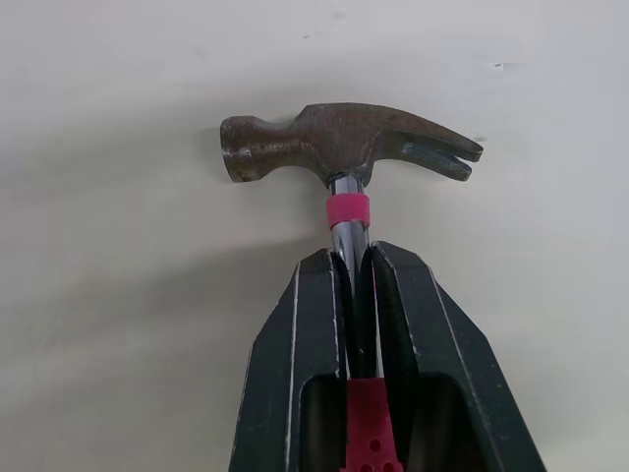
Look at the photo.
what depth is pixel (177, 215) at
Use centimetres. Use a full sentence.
The camera sees pixel (177, 215) at a depth of 11.5 cm.
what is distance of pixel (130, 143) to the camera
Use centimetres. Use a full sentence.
From where the picture was taken, pixel (130, 143) is about 12.6 cm away.
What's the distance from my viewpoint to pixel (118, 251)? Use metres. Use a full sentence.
From the viewpoint of this photo, pixel (118, 251) is 0.111 m away.
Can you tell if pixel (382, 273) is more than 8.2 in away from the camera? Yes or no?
No
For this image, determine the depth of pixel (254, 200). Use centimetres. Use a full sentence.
The distance from the camera to pixel (254, 200) is 11.8 cm.
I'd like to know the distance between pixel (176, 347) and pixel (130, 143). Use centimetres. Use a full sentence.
A straight line from pixel (176, 347) to pixel (130, 143) would be 7.0 cm long.
